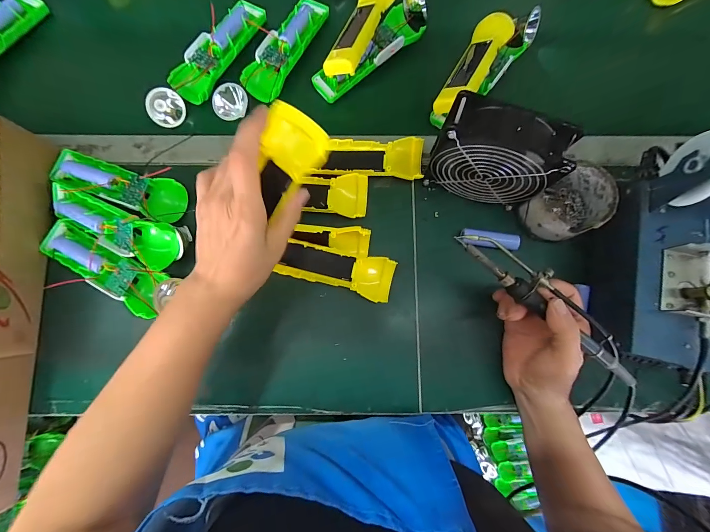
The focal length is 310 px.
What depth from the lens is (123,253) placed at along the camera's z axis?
34.2 cm

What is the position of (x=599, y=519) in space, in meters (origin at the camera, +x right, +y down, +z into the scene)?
(0.227, 0.236, 0.287)

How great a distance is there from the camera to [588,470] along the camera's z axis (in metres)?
0.30

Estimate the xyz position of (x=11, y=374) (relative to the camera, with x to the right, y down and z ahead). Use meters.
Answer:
(-0.358, 0.113, 0.321)

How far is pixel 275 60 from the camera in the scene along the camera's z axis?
1.311 ft

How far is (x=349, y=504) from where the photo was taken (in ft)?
0.61

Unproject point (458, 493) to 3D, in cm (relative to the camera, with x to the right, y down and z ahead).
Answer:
(6.7, 14.7, 19.9)

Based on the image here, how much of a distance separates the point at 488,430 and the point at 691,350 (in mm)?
763

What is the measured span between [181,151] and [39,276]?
0.22 meters

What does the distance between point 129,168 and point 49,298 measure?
181mm

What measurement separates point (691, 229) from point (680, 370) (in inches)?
5.72

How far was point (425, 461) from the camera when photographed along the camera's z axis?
23.3 centimetres

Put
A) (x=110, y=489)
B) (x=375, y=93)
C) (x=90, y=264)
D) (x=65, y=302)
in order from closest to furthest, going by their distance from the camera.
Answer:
(x=110, y=489), (x=90, y=264), (x=65, y=302), (x=375, y=93)

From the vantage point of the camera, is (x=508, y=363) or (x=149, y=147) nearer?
(x=508, y=363)

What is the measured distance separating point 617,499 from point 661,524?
1.10 metres

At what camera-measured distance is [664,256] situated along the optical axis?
0.989ft

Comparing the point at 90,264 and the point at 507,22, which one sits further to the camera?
the point at 507,22

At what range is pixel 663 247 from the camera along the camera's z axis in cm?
30.2

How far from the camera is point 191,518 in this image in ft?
0.56

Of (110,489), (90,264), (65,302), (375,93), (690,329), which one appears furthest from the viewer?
(375,93)

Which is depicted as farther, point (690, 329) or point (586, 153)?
point (586, 153)

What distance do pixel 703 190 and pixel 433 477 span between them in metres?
0.33

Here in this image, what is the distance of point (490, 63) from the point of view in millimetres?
386
